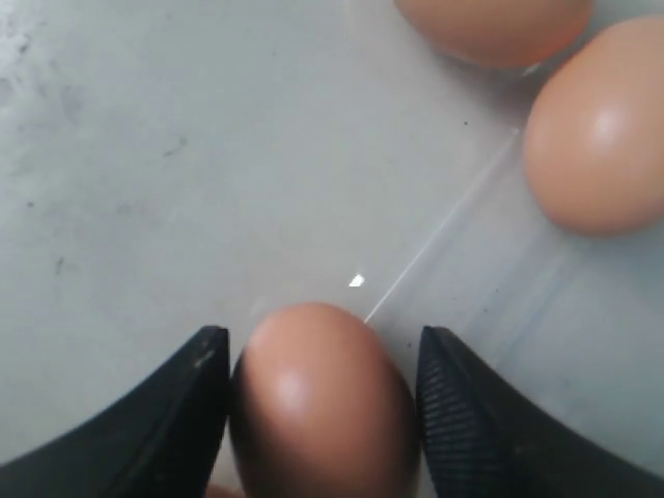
Which sits in front relative to the camera, point (659, 58) or point (18, 288)?
Answer: Point (659, 58) is closer to the camera.
Find the distance between point (550, 280) and the camera. [cm]
Answer: Close to 15.3 centimetres.
Camera distance of point (316, 410)? [cm]
Answer: 10.0 centimetres from the camera.
which one closer to camera, point (529, 91) or point (355, 477)?
Answer: It looks like point (355, 477) is nearer.
Guess how far point (94, 447) is from the lens. [cm]
Answer: Close to 6.9 centimetres.
